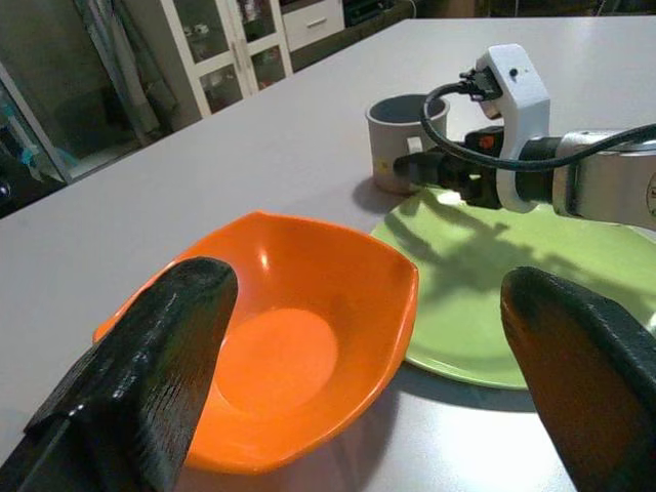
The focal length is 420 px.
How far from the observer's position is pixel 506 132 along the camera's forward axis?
285 millimetres

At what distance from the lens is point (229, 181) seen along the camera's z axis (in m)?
0.497

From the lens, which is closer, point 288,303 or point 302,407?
point 302,407

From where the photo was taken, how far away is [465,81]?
28.8cm

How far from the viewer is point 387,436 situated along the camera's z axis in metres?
0.236

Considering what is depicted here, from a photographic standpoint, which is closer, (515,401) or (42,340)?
(515,401)

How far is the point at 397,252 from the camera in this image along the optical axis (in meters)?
0.276

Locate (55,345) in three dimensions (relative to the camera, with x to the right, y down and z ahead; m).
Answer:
(-0.217, 0.078, 0.326)

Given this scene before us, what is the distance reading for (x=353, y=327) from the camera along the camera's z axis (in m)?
0.285

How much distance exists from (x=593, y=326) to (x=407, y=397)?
0.199m

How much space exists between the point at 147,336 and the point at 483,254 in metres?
0.303

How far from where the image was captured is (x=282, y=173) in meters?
0.491

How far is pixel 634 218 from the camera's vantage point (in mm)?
239

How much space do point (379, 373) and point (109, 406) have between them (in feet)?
0.584

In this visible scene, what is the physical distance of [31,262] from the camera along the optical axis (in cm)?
42.3

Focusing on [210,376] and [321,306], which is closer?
[210,376]

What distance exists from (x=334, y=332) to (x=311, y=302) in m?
0.032

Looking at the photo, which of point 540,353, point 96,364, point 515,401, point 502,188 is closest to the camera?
point 96,364

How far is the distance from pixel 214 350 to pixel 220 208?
1.239ft

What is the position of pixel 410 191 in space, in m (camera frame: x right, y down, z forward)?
(0.076, -0.055, 0.413)

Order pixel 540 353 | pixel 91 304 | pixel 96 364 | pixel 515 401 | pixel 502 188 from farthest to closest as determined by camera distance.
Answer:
pixel 91 304, pixel 502 188, pixel 515 401, pixel 540 353, pixel 96 364

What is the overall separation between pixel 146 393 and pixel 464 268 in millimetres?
290

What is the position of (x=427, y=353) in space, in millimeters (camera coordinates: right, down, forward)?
(60, 68, 266)
